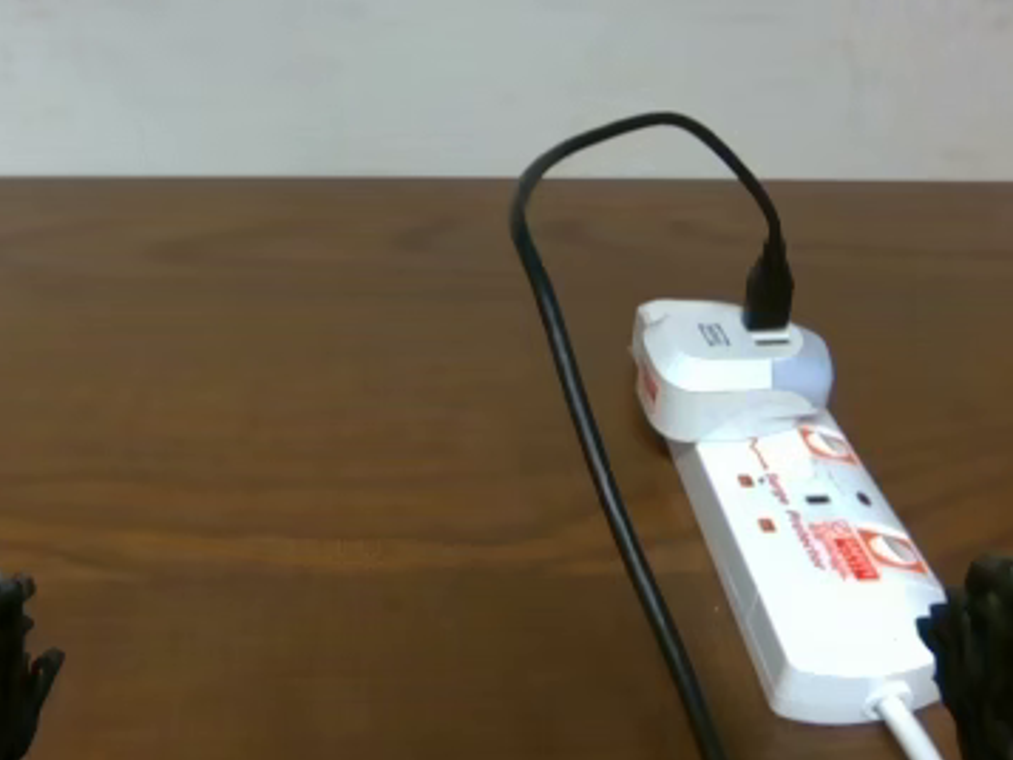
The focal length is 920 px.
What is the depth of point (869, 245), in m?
0.552
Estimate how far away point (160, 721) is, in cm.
26.7
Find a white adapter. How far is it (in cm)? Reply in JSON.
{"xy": [829, 582], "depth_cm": 28.9}
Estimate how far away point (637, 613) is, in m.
0.305
